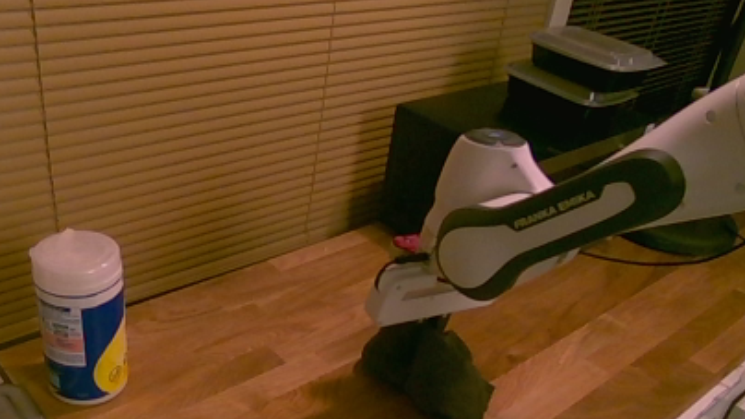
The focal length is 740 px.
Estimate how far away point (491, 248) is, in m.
0.718
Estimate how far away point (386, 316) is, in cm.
91.2
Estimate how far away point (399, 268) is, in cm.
88.9
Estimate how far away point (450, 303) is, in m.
0.954
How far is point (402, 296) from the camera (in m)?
0.901
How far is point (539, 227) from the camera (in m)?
0.682
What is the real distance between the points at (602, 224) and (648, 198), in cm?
4.4
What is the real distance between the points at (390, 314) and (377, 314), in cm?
1.7
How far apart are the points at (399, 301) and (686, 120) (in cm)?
38.3
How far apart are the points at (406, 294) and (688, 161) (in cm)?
37.0
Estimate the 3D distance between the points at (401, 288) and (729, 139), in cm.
39.0
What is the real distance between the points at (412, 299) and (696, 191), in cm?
36.9
